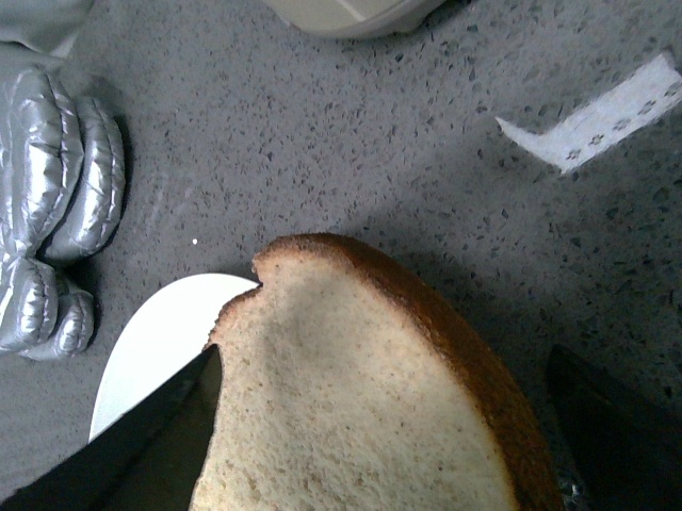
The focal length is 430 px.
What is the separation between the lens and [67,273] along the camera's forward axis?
282 mm

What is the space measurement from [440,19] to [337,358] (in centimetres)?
10.5

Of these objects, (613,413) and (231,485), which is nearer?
(613,413)

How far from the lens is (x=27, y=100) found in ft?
0.71

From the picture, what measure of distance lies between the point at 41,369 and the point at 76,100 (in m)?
0.20

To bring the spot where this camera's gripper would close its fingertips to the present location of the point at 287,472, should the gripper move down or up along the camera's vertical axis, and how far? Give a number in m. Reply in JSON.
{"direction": "down", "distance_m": 0.034}

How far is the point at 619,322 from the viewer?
0.10 m

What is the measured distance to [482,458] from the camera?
0.239 ft

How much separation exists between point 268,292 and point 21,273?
19.7 cm

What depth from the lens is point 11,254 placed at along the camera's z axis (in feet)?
0.83

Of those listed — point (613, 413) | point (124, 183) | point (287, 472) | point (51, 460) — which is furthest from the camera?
point (51, 460)

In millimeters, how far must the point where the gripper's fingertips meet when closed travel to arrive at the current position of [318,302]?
18

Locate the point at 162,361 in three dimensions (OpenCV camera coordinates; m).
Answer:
(-0.083, 0.047, 0.196)

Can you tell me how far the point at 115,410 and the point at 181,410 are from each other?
0.15 metres

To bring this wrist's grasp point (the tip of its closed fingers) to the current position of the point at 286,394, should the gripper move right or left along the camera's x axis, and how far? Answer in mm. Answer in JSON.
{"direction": "left", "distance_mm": 22}

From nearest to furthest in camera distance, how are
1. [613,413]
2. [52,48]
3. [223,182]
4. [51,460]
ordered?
[613,413] < [223,182] < [51,460] < [52,48]

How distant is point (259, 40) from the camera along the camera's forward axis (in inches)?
7.09

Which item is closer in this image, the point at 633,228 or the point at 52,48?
the point at 633,228

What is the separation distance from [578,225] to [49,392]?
1.121ft

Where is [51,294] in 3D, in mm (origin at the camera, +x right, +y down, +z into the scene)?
(-156, 18, 227)

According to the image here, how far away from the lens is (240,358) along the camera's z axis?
0.413 ft

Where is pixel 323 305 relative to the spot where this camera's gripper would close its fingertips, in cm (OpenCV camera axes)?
(-1.2, -1.2, 0.0)

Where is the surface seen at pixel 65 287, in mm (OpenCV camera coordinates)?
(-163, 16, 248)

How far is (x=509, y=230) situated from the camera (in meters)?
0.11

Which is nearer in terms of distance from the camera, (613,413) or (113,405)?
(613,413)

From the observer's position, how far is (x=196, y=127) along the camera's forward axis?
20.5cm

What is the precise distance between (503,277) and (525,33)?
0.215 feet
